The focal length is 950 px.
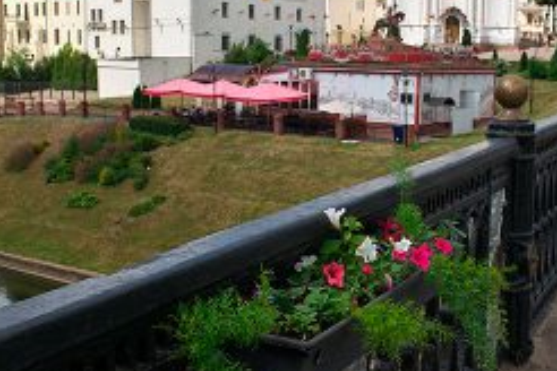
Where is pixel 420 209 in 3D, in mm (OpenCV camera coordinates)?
(550, 91, 3684)

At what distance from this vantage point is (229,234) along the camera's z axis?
8.69ft

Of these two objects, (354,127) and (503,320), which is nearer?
(503,320)

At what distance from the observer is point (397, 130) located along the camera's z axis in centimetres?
3875

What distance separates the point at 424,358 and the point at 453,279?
0.57 m

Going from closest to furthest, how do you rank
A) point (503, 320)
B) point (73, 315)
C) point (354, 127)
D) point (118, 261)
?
point (73, 315) → point (503, 320) → point (118, 261) → point (354, 127)

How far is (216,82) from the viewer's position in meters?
45.9

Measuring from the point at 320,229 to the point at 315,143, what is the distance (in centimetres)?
3675

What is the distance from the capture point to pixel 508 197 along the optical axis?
5.17 metres

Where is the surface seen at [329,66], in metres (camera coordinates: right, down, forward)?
(2.47, -5.76, 45.64)

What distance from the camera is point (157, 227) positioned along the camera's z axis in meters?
36.4

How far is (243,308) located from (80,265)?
32.7m

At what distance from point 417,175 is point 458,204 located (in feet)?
1.83

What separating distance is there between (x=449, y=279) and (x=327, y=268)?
2.64 ft

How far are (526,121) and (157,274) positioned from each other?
3.45 metres

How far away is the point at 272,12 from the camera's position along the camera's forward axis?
75.2 meters

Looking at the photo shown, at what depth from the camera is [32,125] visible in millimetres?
49161

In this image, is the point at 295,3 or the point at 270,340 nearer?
the point at 270,340

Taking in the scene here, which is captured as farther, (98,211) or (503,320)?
(98,211)

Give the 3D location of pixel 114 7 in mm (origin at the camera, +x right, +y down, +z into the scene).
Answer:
(-12657, -13728, 72934)

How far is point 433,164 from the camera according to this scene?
4.09 m

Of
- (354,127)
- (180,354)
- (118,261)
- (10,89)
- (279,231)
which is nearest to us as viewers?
(180,354)

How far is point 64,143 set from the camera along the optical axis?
45551 mm
